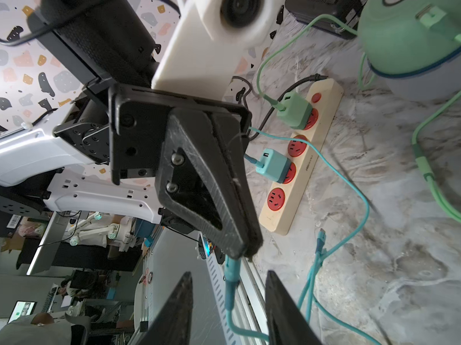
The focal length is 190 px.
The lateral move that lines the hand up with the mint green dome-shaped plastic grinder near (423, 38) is 0.160 meters right.
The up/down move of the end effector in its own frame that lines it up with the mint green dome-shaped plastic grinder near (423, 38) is 0.108 meters up.
